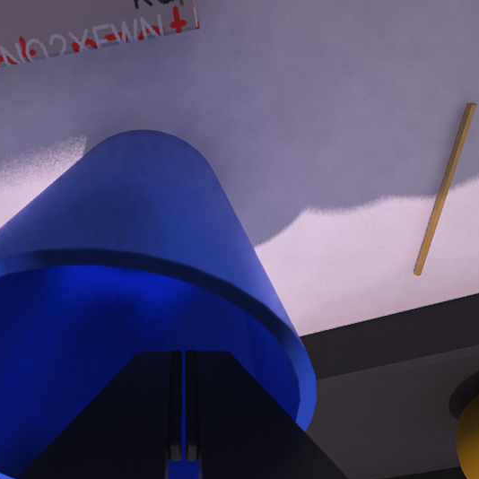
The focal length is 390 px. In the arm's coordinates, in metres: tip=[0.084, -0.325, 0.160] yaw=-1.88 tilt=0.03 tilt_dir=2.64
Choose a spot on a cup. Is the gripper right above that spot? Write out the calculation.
Cup: at (92, 317)
Where the gripper would land: (184, 212)
Offset right in the picture ≈ -0.031 m
Offset up in the picture ≈ -0.021 m
Picture right, in the arm's axes = (cos(yaw), sin(yaw)) = (cos(-1.88), sin(-1.88)) = (-0.304, -0.953)
Picture up, in the arm's axes = (-sin(yaw), cos(yaw)) = (0.953, -0.304)
Move = offset right * picture right + offset up * picture up = -0.031 * (-0.304, -0.953) + (-0.021) * (0.953, -0.304) = (-0.011, 0.036) m
New position = tip + move = (0.084, -0.325) + (-0.011, 0.036) = (0.073, -0.289) m
Length of the move = sqrt((-0.011)^2 + 0.036^2) = 0.038 m
Lined up (within 0.02 m)? 0.038 >= 0.02, so no
